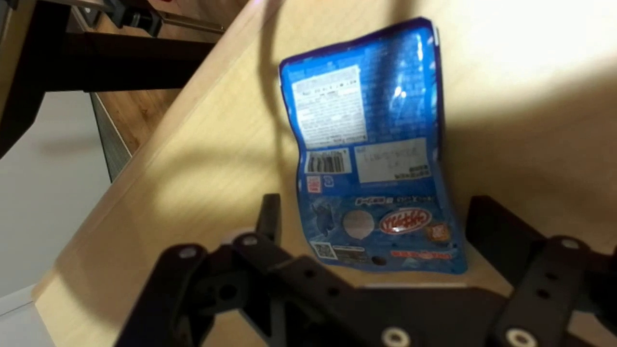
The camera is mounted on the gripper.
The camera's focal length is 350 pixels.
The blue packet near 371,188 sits 17 centimetres from the camera.
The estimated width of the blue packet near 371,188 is 7 centimetres.
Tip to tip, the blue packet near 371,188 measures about 12 centimetres.
